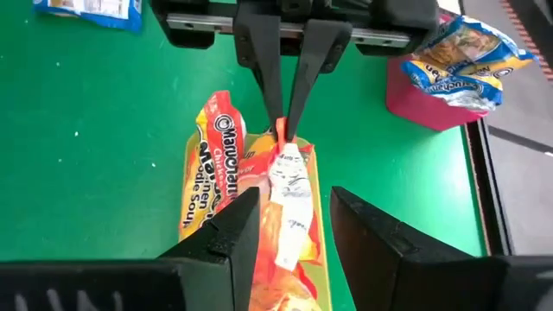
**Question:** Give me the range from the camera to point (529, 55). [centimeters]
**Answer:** 33.0

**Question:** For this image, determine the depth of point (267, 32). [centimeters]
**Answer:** 17.2

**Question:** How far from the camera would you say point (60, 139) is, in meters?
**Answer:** 0.290

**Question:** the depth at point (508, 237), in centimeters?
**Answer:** 37.8

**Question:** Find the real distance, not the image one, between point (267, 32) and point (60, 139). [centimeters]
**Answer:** 25.6

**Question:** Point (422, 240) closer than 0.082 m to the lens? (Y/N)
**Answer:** Y

